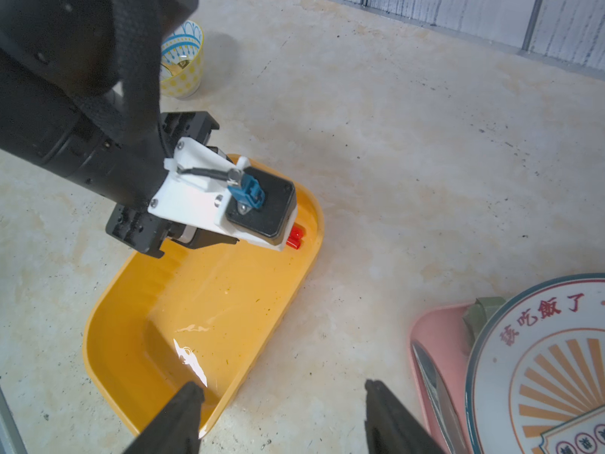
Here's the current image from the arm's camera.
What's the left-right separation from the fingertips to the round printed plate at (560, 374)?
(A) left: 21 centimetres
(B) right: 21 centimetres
B
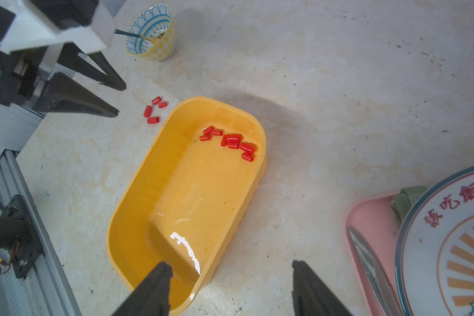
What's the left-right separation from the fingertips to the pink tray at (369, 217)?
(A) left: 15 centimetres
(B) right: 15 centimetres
B
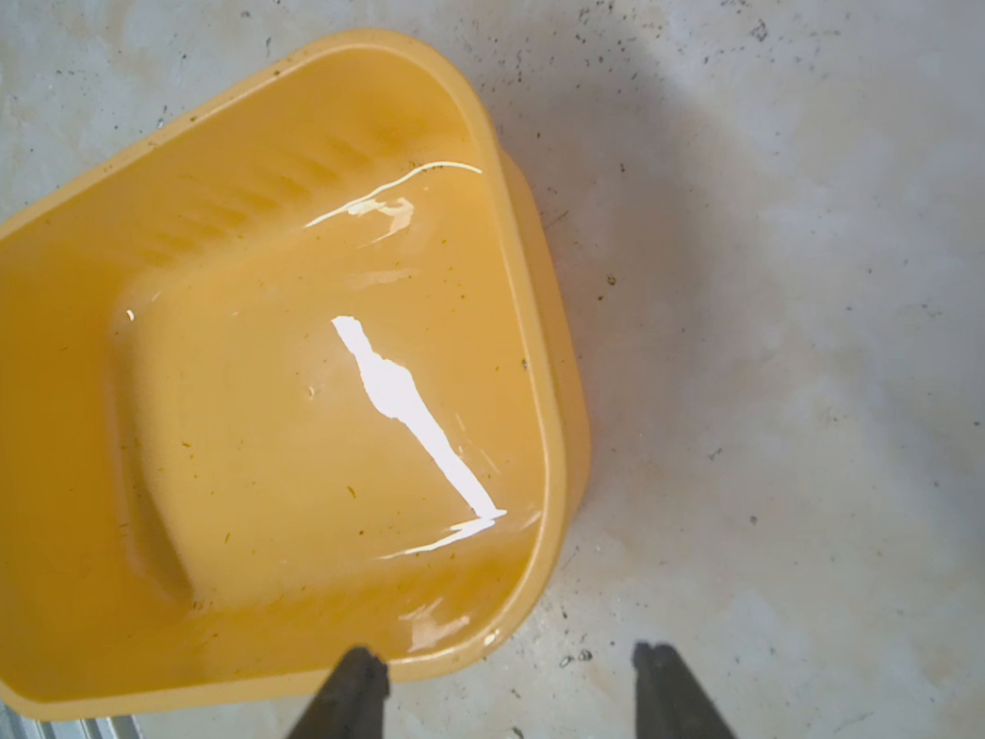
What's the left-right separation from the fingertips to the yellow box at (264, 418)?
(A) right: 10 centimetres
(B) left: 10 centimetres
B
